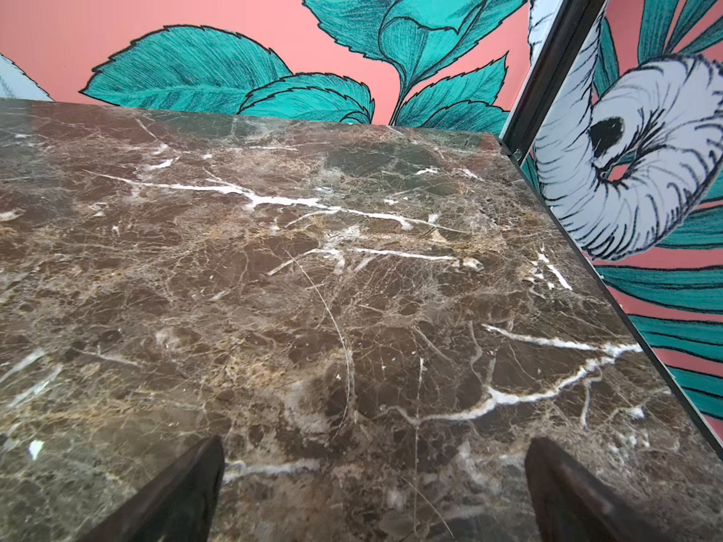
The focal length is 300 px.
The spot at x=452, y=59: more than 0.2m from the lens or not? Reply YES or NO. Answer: YES
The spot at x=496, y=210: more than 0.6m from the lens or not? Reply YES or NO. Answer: NO
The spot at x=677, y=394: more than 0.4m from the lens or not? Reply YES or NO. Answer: NO
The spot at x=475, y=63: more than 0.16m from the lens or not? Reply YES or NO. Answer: YES
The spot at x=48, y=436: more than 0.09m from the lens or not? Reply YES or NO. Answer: YES
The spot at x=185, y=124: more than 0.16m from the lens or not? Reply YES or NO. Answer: YES
